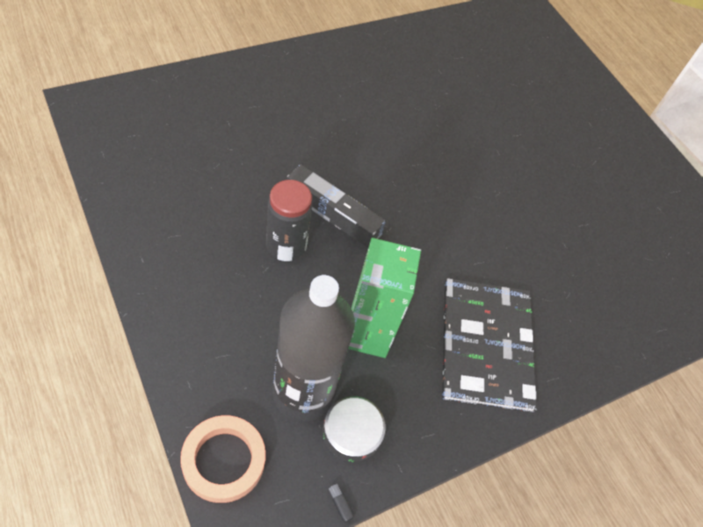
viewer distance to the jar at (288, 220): 100.5 centimetres
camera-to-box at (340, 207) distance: 112.3 centimetres
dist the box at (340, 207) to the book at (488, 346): 32.7 centimetres
